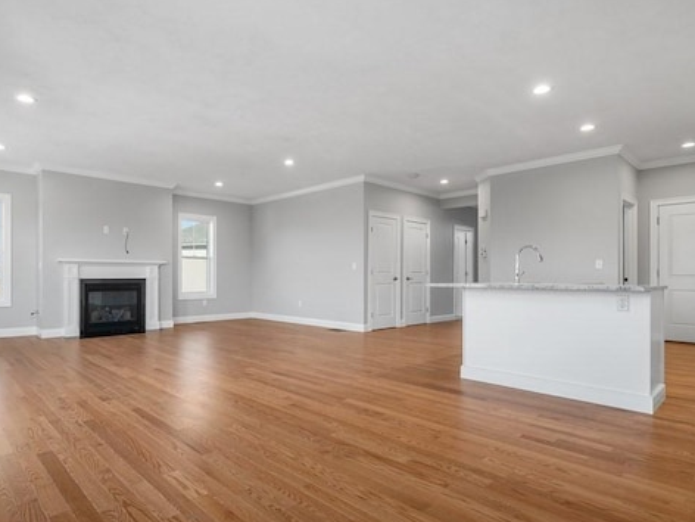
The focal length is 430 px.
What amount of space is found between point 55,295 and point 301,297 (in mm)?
4356

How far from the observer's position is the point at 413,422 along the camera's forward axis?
2934 millimetres

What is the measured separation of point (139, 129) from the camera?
4906mm

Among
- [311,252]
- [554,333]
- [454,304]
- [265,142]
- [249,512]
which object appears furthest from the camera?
[454,304]

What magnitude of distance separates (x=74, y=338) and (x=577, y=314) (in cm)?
664

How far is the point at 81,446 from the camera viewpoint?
7.54 feet

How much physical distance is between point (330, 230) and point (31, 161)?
5.00 m

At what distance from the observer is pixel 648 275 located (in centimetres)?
710

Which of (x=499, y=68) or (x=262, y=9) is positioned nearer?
(x=262, y=9)

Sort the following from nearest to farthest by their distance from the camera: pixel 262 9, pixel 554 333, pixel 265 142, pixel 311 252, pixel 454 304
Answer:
pixel 262 9, pixel 554 333, pixel 265 142, pixel 311 252, pixel 454 304

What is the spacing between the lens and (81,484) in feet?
6.13

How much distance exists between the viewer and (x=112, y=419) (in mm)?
2746

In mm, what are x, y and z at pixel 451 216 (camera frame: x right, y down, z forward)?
(2235, -968, 9912)

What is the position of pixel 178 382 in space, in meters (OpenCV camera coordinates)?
(-1.56, 1.12, 3.75)

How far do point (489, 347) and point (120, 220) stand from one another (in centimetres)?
624

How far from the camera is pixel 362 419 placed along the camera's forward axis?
2.96 m

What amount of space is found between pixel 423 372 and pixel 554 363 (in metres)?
1.22

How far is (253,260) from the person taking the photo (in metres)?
9.63

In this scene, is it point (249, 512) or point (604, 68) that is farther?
point (604, 68)

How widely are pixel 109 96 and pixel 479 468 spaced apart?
4330 millimetres

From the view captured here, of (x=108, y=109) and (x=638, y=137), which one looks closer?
(x=108, y=109)

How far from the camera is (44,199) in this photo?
629 cm

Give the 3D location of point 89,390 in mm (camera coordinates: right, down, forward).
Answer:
(-2238, 1116, 3438)
